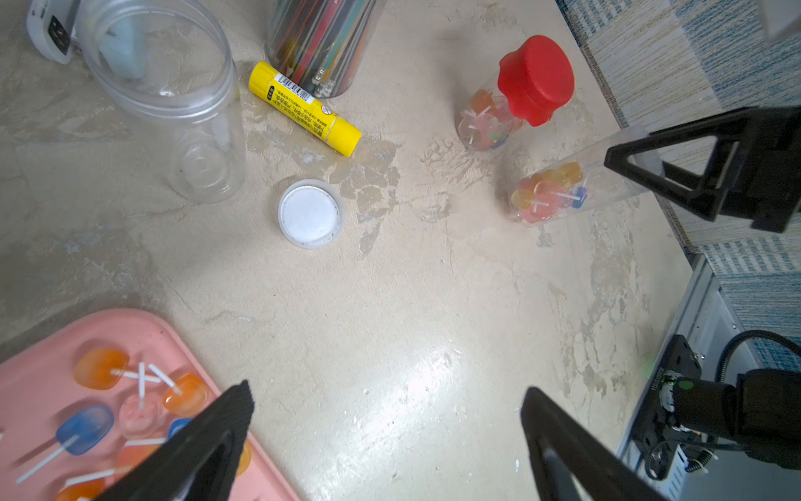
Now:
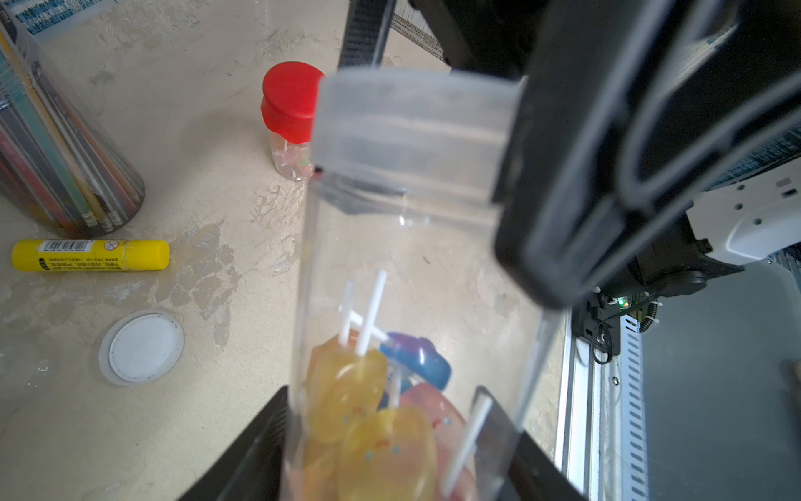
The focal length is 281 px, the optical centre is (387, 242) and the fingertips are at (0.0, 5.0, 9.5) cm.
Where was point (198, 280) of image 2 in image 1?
[365, 185]
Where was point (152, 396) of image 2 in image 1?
[298, 261]
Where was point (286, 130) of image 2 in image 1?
[517, 99]
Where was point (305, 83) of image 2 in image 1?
[557, 66]
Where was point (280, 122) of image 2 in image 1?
[518, 88]
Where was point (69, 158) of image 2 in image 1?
[357, 19]
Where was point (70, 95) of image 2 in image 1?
out of view
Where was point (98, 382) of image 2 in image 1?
[265, 221]
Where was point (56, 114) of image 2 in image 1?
out of view
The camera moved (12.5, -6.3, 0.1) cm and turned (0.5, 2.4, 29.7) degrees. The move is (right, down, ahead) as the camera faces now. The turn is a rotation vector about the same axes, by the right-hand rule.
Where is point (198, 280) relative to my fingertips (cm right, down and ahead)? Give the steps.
Match in image 1: (365, 185)
Lens distortion: small
Without the rotation = (365, 185) rotated by (-0.5, -2.4, -29.7) degrees = (329, 209)
Shift in x = 329 − 198 = 131 px
Pixels from centre = 329 − 387 = -58 px
Depth = (focal length × move right − pixels from centre × move ahead) ÷ shift = (281 × 12.5 − (-58) × 0.1) ÷ 131 = (3512.5 − (-5.8)) ÷ 131 = 3518.3 ÷ 131 = 26.9 cm
Right of the camera ≈ -18.1 cm
Down from the camera ≈ 3.4 cm
Offset = (right, down, depth) − fingertips = (-18.1, 3.4, 26.9) − (0.0, 5.0, 9.5) = (-18.1, -1.6, 17.4) cm
Between the fingers? no
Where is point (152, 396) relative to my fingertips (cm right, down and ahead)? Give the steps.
Match in image 1: (298, 261)
Lens distortion: small
Without the rotation = (298, 261) rotated by (-0.5, -2.4, -29.7) degrees = (307, 309)
Shift in x = 307 − 152 = 155 px
Pixels from centre = 307 − 387 = -80 px
Depth = (focal length × move right − pixels from centre × move ahead) ÷ shift = (281 × 12.5 − (-80) × 0.1) ÷ 155 = (3512.5 − (-8)) ÷ 155 = 3520.5 ÷ 155 = 22.7 cm
Right of the camera ≈ -19.0 cm
Down from the camera ≈ 11.7 cm
Offset = (right, down, depth) − fingertips = (-19.0, 11.7, 22.7) − (0.0, 5.0, 9.5) = (-19.0, 6.7, 13.2) cm
Between the fingers? no
